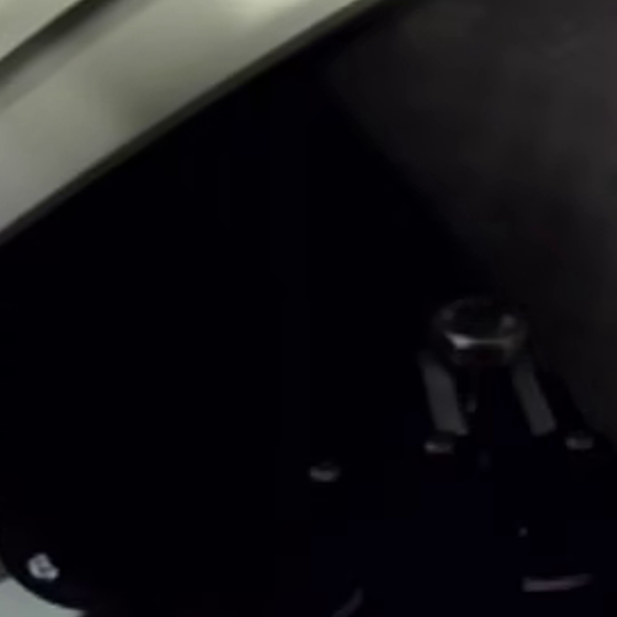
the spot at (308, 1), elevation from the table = 0 cm
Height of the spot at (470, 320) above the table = 2 cm
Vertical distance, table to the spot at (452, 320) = 2 cm
